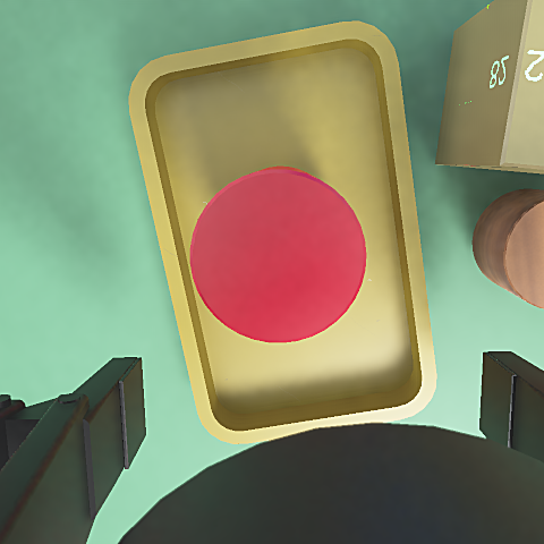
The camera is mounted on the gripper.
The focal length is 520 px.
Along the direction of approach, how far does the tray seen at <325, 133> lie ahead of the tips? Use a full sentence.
The forward distance from the fingertips along the approach axis to the tray seen at <325, 133> is 3.4 centimeters.
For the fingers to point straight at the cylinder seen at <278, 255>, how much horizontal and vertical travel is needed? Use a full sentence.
To line the gripper up with the cylinder seen at <278, 255>, it should move 1.0 centimeters to the left and 4.5 centimeters up.
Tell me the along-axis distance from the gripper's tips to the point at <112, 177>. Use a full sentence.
The axial distance from the jaws to the point at <112, 177> is 3.9 centimeters.
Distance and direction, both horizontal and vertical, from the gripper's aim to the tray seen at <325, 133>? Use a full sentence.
Along its own axes, the gripper should go toward the tray seen at <325, 133> by 0.6 centimeters to the right and 7.7 centimeters up.
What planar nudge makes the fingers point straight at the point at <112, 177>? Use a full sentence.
Pointing the fingers straight at the point at <112, 177> calls for a shift of 6.7 centimeters to the left and 6.2 centimeters up.
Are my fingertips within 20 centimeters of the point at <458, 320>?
Yes.
